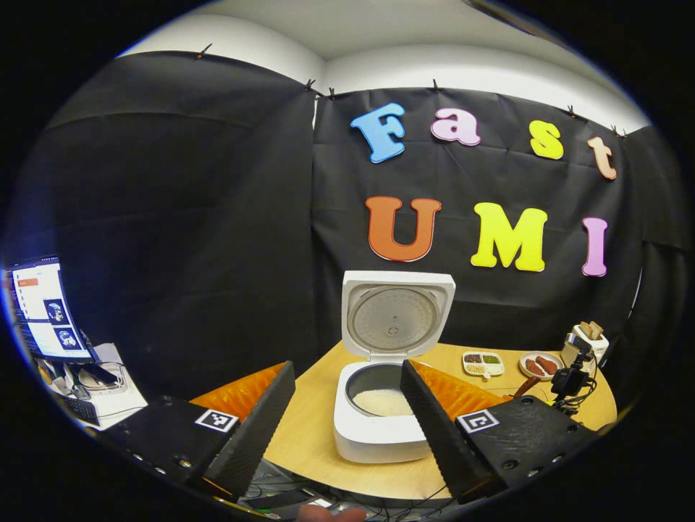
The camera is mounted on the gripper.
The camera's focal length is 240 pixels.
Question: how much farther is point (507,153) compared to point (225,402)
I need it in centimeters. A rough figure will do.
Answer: about 61 centimeters

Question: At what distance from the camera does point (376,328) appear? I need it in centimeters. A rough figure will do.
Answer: about 47 centimeters

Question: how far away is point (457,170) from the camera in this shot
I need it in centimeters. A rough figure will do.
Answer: about 79 centimeters

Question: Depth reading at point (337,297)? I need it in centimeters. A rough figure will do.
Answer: about 102 centimeters

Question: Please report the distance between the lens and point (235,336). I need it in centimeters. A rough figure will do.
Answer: about 76 centimeters

